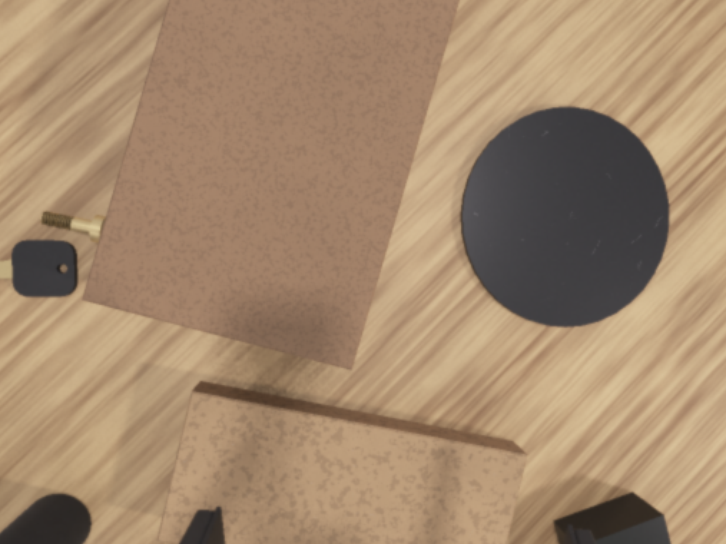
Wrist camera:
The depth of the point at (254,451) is 24.8 cm.
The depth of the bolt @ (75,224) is 25.2 cm.
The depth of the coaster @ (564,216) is 27.4 cm.
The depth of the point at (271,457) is 24.9 cm.
